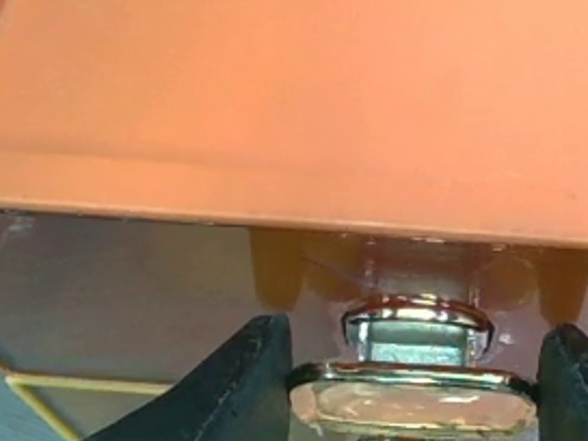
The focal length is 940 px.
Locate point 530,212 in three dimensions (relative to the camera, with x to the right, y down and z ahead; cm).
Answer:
(3.2, -0.1, 12.3)

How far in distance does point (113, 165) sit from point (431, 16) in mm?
52

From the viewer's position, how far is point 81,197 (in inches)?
5.08

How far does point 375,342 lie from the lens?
14.1cm

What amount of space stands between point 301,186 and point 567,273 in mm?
39

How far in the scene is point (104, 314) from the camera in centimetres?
15.6

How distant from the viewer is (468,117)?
0.133 metres

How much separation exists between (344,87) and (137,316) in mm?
50

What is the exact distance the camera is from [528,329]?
14.3 cm

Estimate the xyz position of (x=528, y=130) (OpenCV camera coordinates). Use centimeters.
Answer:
(3.4, -1.3, 13.1)

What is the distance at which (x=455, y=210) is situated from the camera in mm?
124

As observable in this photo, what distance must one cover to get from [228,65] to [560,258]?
5.6cm

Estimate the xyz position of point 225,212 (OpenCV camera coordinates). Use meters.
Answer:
(-0.008, -0.001, 0.126)

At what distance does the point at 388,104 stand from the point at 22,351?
8.1 cm

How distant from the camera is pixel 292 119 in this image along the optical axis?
0.135m

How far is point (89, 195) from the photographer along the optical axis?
12.9cm

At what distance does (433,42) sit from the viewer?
14.0 cm
